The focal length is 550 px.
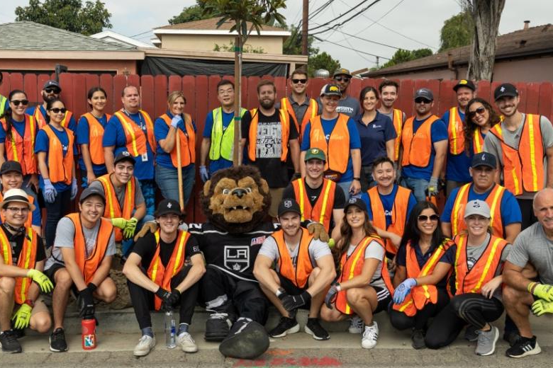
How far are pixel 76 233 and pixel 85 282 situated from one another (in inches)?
16.1

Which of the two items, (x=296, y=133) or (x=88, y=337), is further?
(x=296, y=133)

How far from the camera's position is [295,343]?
15.0 feet

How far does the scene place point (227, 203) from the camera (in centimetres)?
484

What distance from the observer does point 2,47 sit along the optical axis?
8875 millimetres

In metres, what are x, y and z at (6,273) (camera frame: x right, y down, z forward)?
(-2.13, 0.71, 4.19)

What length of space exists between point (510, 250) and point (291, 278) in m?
1.71

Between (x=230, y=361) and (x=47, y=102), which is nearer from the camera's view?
(x=230, y=361)

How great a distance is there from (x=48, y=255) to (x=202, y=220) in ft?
6.67

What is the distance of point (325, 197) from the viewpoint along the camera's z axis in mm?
5148

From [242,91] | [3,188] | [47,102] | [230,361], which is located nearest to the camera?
[230,361]

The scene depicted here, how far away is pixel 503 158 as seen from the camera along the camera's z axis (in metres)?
5.53

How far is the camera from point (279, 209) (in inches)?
183

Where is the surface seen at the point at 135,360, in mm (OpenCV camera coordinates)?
(-1058, 1317, 4096)

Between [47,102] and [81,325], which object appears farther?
[47,102]

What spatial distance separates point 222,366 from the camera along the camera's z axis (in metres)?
4.03

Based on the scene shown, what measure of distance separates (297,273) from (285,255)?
181mm

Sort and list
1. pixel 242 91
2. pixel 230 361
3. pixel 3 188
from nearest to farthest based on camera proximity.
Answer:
pixel 230 361 → pixel 3 188 → pixel 242 91

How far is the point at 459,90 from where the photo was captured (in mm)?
6280

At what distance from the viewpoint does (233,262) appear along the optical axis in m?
4.86

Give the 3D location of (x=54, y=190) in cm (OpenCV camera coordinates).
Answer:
(-231, 7, 558)

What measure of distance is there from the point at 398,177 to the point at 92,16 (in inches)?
1174

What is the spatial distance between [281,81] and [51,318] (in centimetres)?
398
